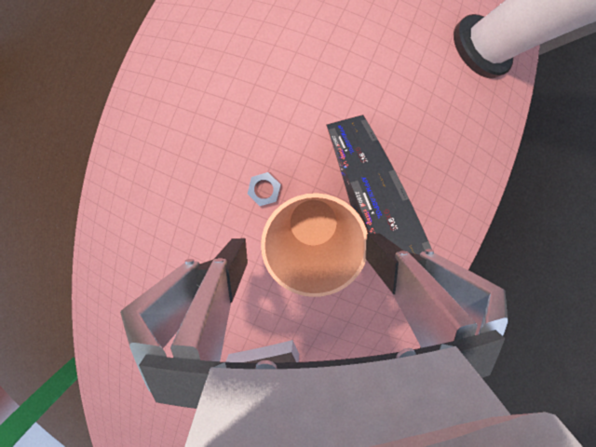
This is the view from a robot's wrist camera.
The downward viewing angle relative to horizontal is 79°.
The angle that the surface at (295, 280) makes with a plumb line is 7°.
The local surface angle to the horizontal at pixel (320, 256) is 83°.
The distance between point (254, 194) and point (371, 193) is 12.1 centimetres.
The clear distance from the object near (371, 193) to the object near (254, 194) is 6.5 centimetres.
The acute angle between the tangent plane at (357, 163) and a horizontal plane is 40°.
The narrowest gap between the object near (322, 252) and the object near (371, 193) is 0.6 centimetres.
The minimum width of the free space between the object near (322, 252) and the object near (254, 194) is 1.6 centimetres.
